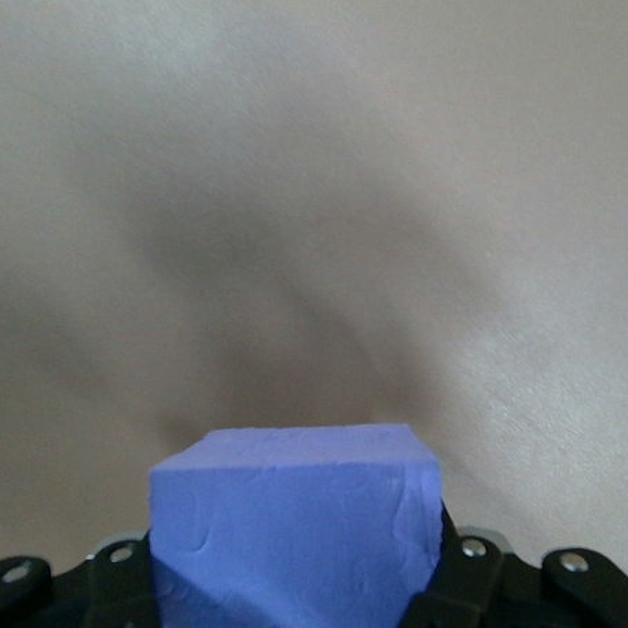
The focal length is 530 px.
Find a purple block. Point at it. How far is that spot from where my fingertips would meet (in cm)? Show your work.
Where the fingertips would meet: at (310, 494), depth ≈ 16.4 cm
Purple block: at (285, 528), depth ≈ 10.5 cm
Forward = object depth − fingertip depth = 10.5 − 16.4 = -5.9 cm
Right of the fingertips ≈ -0.1 cm
Down from the fingertips ≈ -1.4 cm
Total distance = √(forward² + right² + down²) = √((-5.9)² + (-0.1)² + (-1.4)²) = 6.1 cm
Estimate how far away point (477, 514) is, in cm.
19.8
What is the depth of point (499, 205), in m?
0.194
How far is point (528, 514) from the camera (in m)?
0.196
